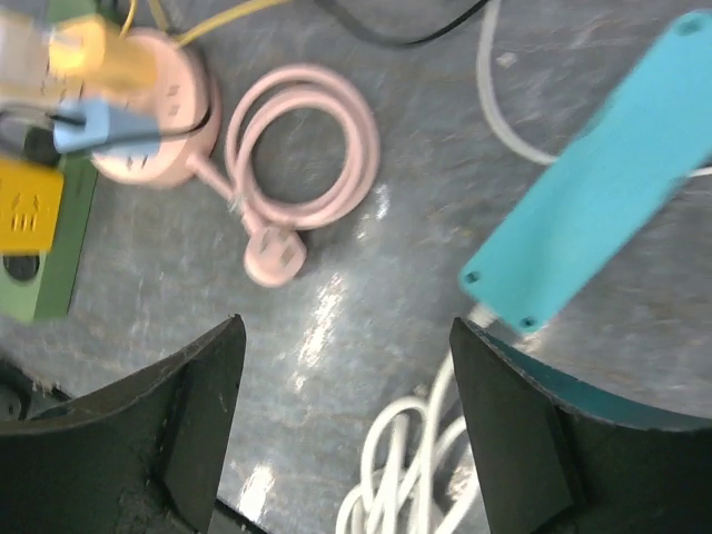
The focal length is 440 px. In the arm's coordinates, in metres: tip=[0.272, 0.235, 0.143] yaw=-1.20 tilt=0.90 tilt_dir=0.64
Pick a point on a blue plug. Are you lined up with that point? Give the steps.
Blue plug: pixel (109, 122)
Going straight down, the gripper lands at: (415, 299)
Error right in the picture: about -0.164 m
Error up in the picture: about 0.105 m
Picture right, in the arm's axes = (cos(yaw), sin(yaw)) = (cos(-1.20), sin(-1.20)) = (0.362, -0.932)
Picture up, in the arm's axes = (-sin(yaw), cos(yaw)) = (0.932, 0.362)
Move = error right * picture right + error up * picture up = -0.164 * (0.362, -0.932) + 0.105 * (0.932, 0.362) = (0.038, 0.191) m
New position = tip + move = (0.272, 0.235) + (0.038, 0.191) = (0.310, 0.426) m
Distance to move = sqrt(0.038^2 + 0.191^2) = 0.195 m
Lined up (within 0.02 m)? 0.195 >= 0.02, so no
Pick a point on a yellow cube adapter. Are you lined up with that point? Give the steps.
Yellow cube adapter: pixel (30, 188)
Going straight down, the gripper lands at: (415, 299)
Error right in the picture: about -0.253 m
Error up in the picture: about 0.075 m
Picture right, in the arm's axes = (cos(yaw), sin(yaw)) = (cos(-1.20), sin(-1.20)) = (0.362, -0.932)
Picture up, in the arm's axes = (-sin(yaw), cos(yaw)) = (0.932, 0.362)
Move = error right * picture right + error up * picture up = -0.253 * (0.362, -0.932) + 0.075 * (0.932, 0.362) = (-0.022, 0.263) m
New position = tip + move = (0.272, 0.235) + (-0.022, 0.263) = (0.250, 0.498) m
Distance to move = sqrt((-0.022)^2 + 0.263^2) = 0.264 m
Lined up (within 0.02 m)? 0.264 >= 0.02, so no
